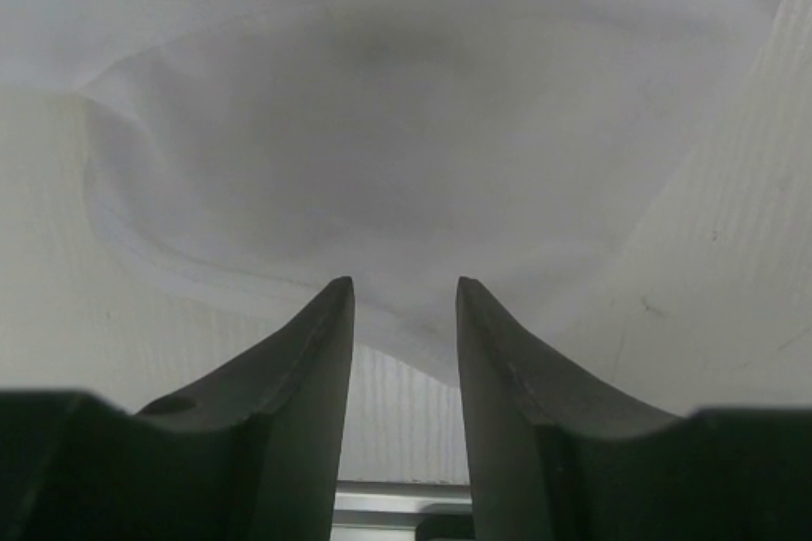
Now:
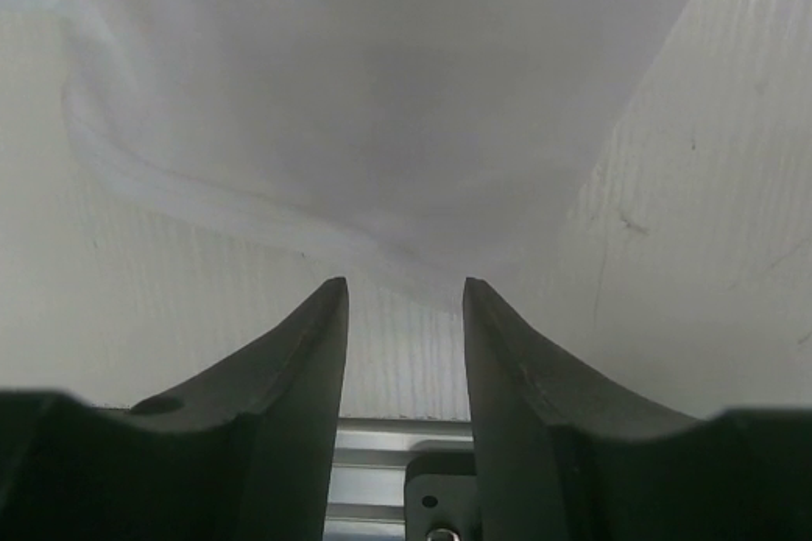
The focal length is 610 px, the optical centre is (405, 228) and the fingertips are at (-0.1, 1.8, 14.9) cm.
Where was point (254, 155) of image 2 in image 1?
[279, 239]
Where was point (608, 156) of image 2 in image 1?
[631, 247]
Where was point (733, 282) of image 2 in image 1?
[744, 362]
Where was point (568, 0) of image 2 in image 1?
[602, 101]
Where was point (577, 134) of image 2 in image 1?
[603, 225]
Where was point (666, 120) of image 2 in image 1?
[690, 214]
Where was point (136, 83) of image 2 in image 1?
[163, 168]
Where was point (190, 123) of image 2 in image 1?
[216, 208]
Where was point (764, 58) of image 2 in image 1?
[788, 158]
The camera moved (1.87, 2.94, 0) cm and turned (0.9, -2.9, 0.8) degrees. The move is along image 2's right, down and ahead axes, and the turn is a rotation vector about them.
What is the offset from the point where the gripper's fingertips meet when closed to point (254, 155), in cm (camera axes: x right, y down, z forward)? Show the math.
In image 1: (279, 239)
Lens distortion: small
Corrected for the turn = (279, 239) rotated by (-0.9, 2.9, -0.8) degrees = (311, 250)
Parallax in y = 250 − 155 = 95 px
Pixels from centre = 250 − 228 = 22 px
Depth = (focal length × move down − pixels from centre × move ahead) / parallax = (610 × 2.94 − 22 × 0) / 95 = (1793.4 − 0) / 95 = 1793.4 / 95 = 18.9 cm
Right of the camera = (x − centre x) × depth / focal length = (254 − 405) × 18.9 / 610 = -4.7 cm
Down from the camera = (y − centre y) × depth / focal length = (155 − 228) × 18.9 / 610 = -2.3 cm
From the fingertips = (right, down, depth) − fingertips = (-4.7, -2.3, 18.9) − (-0.1, 1.8, 14.9) = (-4.6, -4.1, 4.0) cm
Between the fingers? no
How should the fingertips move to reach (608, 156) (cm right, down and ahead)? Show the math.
In image 1: (631, 247)
Lens distortion: small
Corrected for the turn = (631, 247) rotated by (-0.9, 2.9, -0.8) degrees = (667, 254)
Parallax in y = 254 − 156 = 98 px
Pixels from centre = 254 − 228 = 26 px
Depth = (focal length × move down − pixels from centre × move ahead) / parallax = (610 × 2.94 − 26 × 0) / 98 = (1793.4 − 0) / 98 = 1793.4 / 98 = 18.3 cm
Right of the camera = (x − centre x) × depth / focal length = (608 − 405) × 18.3 / 610 = 6.1 cm
Down from the camera = (y − centre y) × depth / focal length = (156 − 228) × 18.3 / 610 = -2.2 cm
From the fingertips = (right, down, depth) − fingertips = (6.1, -2.2, 18.3) − (-0.1, 1.8, 14.9) = (6.2, -4.0, 3.4) cm
Between the fingers? no
